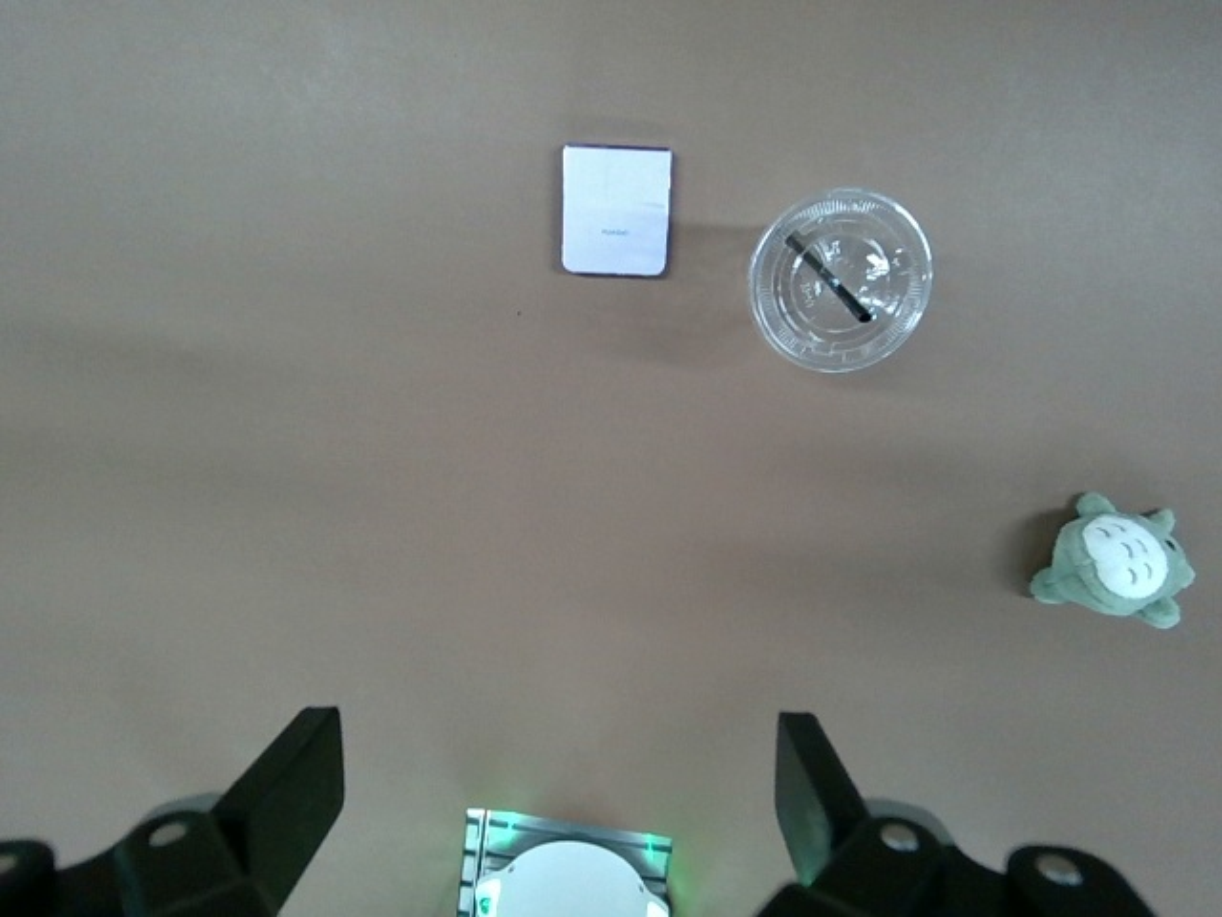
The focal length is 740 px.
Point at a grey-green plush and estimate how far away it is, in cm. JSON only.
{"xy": [1114, 564], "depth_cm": 52.4}
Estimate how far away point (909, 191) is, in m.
0.519
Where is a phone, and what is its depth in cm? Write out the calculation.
Location: (617, 209)
Opposite edges: (613, 276), (618, 147)
Size in the image = sqrt((618 - 613)^2 + (276 - 147)^2) = 129 px
Actual size: about 8.8 cm
Depth = focal length * actual size / size in the image = 740 * 8.8 / 129 = 50.5 cm
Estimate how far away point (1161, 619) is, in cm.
55.6
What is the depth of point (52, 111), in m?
0.525
